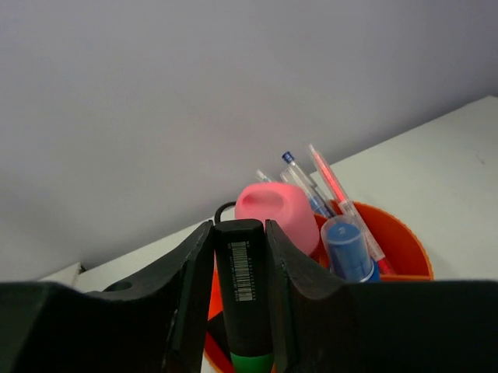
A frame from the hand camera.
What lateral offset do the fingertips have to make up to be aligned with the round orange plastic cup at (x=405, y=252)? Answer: right: 10.1 cm
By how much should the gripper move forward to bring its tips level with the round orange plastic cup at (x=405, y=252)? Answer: 0.9 cm
